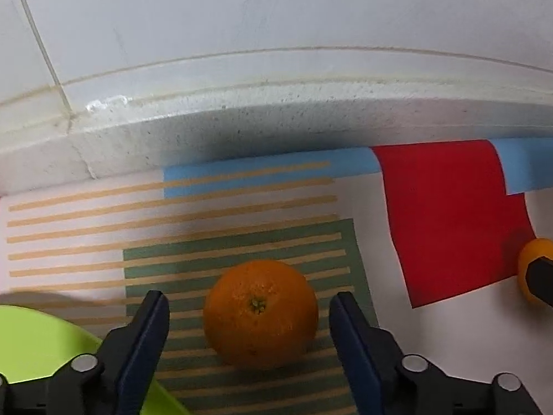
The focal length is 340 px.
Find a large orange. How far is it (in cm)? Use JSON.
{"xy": [260, 310], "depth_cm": 10.7}
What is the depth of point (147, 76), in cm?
14.1
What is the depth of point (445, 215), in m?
0.153
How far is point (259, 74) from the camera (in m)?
0.148
